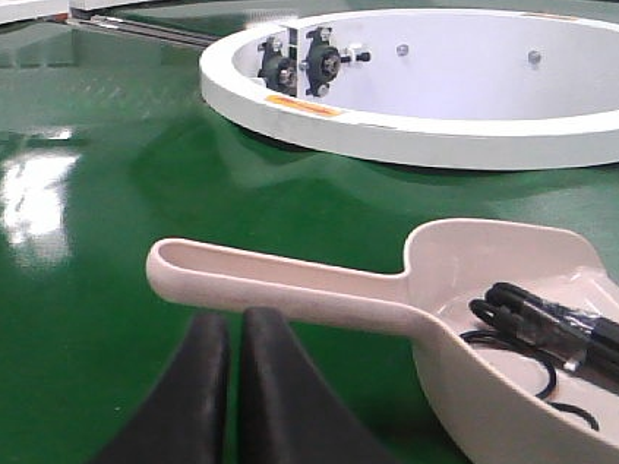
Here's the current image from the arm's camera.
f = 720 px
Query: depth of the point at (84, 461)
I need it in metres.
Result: Maybe 0.322m.
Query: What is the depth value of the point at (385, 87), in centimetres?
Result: Maybe 115.5cm.
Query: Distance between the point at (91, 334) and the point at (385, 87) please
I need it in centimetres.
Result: Roughly 84.1cm in a straight line.
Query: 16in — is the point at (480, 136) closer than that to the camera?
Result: No.
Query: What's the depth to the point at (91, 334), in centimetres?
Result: I'd say 40.4cm.
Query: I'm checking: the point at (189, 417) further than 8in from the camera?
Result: No.
